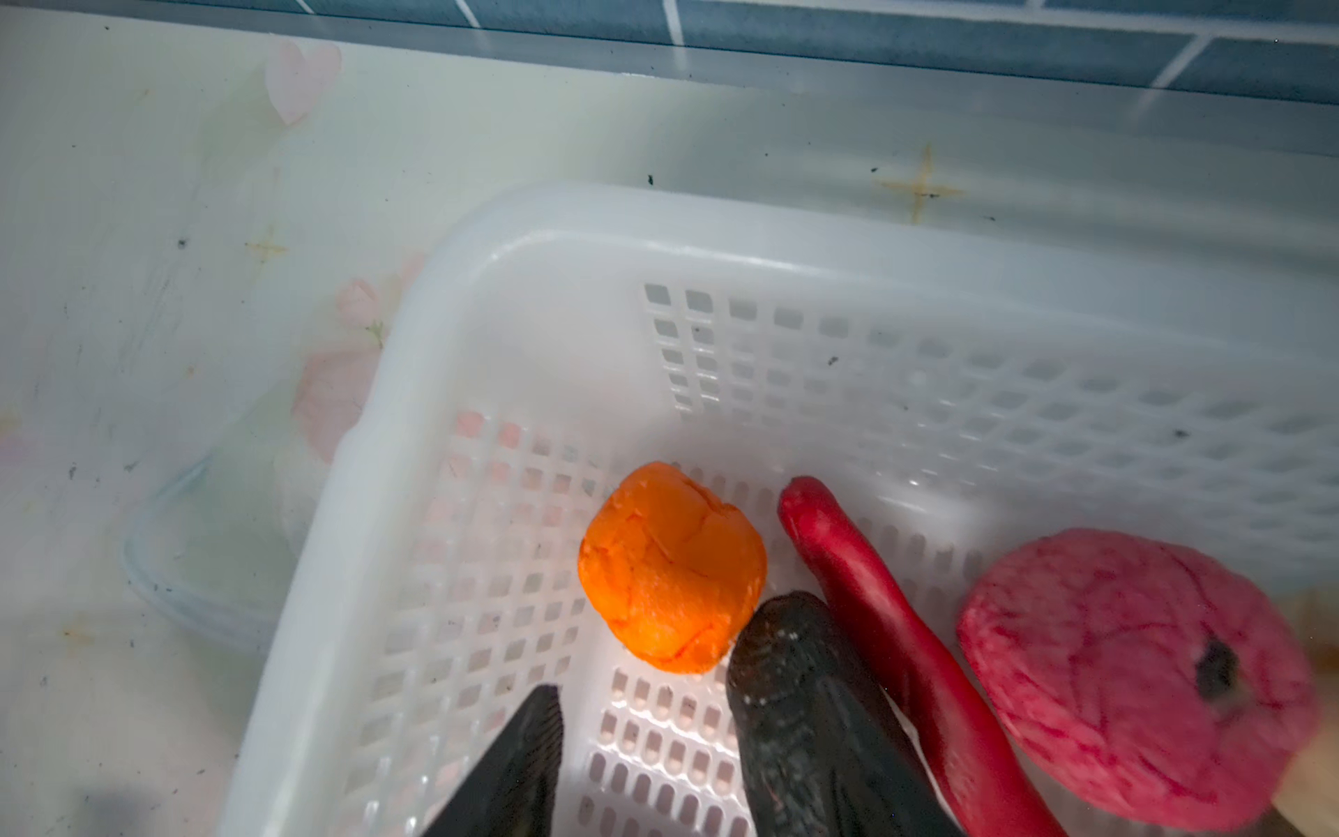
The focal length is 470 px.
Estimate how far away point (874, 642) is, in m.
0.155
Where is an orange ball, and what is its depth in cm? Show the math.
Pixel: (671, 565)
Edge pixels: (594, 520), (746, 622)
Span in the image = √((746 − 594)² + (622 − 520)²) = 183 px
Actual span ≈ 5.4 cm
Distance = focal length × actual span ÷ span in the image = 470 × 5.4 ÷ 183 = 13.9 cm
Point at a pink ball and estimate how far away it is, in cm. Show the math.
Pixel: (1137, 658)
Edge pixels: (1066, 786), (1208, 556)
Span in the image = √((1208 − 1066)² + (786 − 556)²) = 270 px
Actual span ≈ 6.5 cm
Distance = focal length × actual span ÷ span in the image = 470 × 6.5 ÷ 270 = 11.3 cm
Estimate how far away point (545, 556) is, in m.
0.159
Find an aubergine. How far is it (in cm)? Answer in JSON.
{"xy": [830, 762], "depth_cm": 8.4}
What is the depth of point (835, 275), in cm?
9.2
